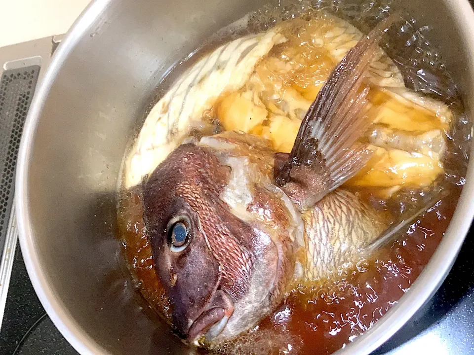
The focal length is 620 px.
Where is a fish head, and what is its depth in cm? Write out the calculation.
Location: (210, 250)
Edge pixels: (170, 154), (244, 330)
Size in pixels = sqrt((244 - 170)^2 + (330 - 154)^2) = 191 px
Real size: about 10.5 cm
Distance = focal length * real size / size in pixels = 620 * 10.5 / 191 = 34.1 cm
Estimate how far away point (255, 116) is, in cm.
39.3
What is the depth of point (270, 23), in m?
0.44
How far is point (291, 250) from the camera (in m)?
0.35
